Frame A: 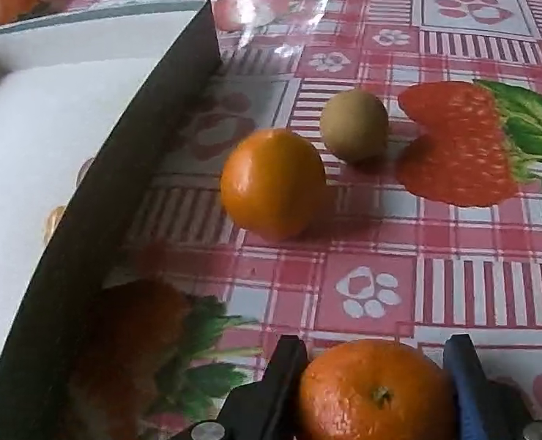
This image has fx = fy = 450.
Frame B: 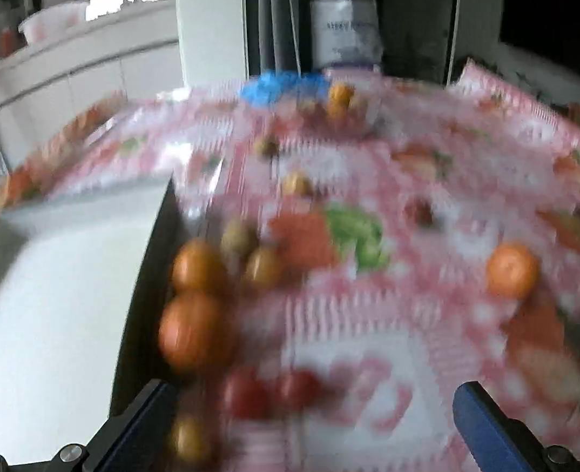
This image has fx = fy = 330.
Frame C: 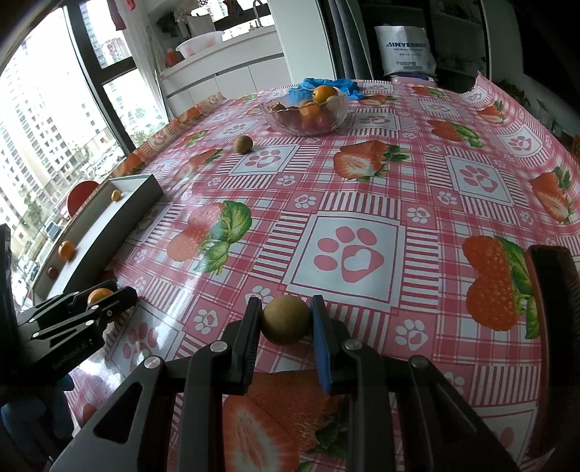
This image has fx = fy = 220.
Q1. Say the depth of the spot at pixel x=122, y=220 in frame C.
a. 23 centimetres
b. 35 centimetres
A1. a.

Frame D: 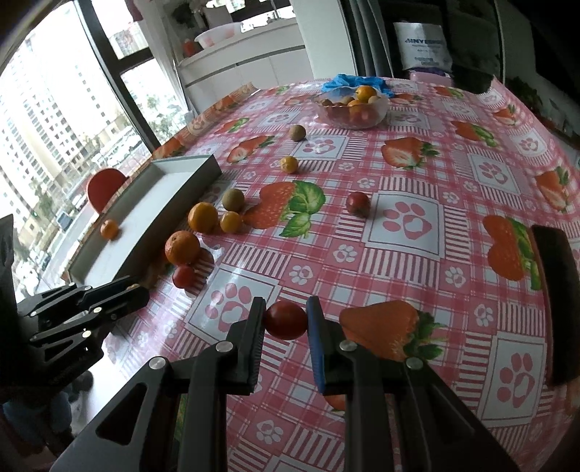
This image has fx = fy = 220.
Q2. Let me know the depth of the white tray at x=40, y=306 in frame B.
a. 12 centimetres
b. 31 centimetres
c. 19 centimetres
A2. c.

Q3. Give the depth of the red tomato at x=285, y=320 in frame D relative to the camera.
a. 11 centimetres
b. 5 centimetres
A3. a.

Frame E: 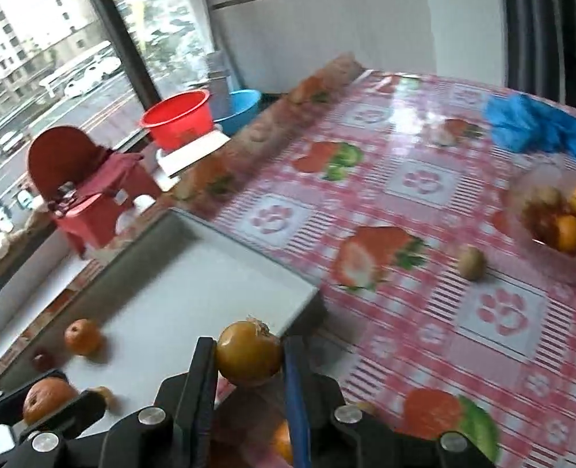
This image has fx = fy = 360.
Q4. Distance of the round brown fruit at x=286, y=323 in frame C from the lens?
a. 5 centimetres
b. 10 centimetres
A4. b.

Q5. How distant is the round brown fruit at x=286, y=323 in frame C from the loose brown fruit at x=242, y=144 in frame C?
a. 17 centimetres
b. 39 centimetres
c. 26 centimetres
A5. c.

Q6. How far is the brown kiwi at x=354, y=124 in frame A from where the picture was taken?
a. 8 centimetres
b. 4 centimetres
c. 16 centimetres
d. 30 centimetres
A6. c.

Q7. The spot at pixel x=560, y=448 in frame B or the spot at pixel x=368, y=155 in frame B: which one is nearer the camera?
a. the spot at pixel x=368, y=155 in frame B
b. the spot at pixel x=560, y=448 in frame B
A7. b.

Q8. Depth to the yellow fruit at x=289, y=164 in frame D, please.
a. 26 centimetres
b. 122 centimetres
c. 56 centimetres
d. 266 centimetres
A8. a.

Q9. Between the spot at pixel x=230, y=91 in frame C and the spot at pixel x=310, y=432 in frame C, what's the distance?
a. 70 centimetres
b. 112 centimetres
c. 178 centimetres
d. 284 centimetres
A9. c.

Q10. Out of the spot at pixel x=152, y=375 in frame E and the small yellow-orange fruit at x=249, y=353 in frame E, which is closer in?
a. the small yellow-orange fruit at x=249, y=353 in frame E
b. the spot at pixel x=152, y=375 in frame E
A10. a.

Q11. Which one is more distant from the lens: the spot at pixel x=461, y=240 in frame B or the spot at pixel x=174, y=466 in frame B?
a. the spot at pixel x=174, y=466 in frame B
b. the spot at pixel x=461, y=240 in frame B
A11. b.

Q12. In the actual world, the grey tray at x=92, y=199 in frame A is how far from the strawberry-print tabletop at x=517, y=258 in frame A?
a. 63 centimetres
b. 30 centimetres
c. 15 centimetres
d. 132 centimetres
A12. c.

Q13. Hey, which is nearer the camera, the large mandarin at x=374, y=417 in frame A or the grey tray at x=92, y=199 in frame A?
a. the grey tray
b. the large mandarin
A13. b.

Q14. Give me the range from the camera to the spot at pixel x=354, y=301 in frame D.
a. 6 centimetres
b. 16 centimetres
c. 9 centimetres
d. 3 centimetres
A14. b.

